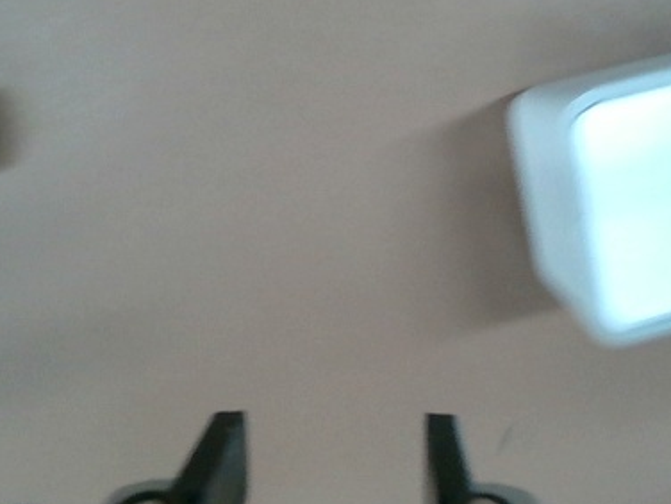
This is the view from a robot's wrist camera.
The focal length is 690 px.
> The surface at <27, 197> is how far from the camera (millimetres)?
About 479 millimetres.
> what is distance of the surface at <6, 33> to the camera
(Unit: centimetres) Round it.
Maybe 45 centimetres.
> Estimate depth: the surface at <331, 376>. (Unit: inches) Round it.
Depth: 21 inches.
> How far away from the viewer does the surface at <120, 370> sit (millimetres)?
The depth is 515 millimetres.
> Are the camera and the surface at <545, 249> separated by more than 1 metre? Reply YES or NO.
NO
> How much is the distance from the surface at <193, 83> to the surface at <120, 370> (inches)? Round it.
Around 8 inches, point to point.
